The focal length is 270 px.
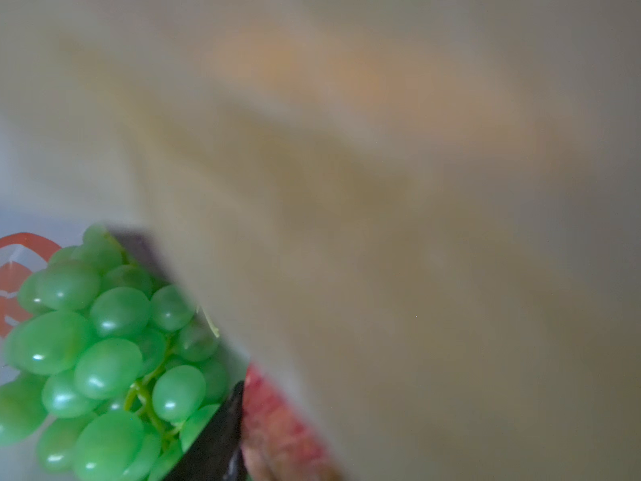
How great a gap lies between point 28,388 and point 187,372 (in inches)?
2.03

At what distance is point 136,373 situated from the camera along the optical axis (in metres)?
0.099

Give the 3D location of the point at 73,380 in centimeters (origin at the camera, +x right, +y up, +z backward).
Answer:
(-8.4, -4.4, -9.2)

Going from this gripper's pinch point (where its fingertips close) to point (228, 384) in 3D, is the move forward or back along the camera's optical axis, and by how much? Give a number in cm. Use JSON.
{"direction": "forward", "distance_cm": 3.1}

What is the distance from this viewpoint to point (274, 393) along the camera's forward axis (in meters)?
0.073

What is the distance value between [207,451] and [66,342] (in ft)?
0.228

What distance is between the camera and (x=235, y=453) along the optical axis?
0.073 meters

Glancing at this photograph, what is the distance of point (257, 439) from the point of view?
69 mm

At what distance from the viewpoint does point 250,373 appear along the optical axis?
0.078 m

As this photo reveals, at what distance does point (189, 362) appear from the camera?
0.385 feet

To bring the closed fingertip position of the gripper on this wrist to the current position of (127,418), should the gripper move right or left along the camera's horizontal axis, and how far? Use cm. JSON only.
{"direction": "left", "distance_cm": 6.8}

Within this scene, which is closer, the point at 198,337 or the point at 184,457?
the point at 184,457

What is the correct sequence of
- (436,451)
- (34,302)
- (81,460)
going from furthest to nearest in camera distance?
(34,302), (81,460), (436,451)

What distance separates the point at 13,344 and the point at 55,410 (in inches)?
1.02

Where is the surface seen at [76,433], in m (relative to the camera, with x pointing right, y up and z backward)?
(-0.087, -0.065, -0.097)

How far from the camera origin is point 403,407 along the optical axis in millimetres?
82

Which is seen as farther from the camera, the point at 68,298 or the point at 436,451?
the point at 68,298

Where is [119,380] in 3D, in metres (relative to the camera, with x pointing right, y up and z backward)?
(-0.069, -0.045, -0.093)

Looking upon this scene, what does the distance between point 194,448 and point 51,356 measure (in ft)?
0.218

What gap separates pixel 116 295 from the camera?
10.4cm

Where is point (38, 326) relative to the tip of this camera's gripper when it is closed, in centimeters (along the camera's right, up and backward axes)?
(-9.8, 2.3, 0.0)

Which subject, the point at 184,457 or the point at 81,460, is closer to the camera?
the point at 184,457

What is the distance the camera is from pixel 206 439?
6.7 centimetres

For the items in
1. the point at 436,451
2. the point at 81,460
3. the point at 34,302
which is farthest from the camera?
the point at 34,302

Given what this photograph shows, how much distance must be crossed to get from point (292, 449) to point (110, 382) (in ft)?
0.226

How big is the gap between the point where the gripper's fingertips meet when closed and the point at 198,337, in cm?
6.2
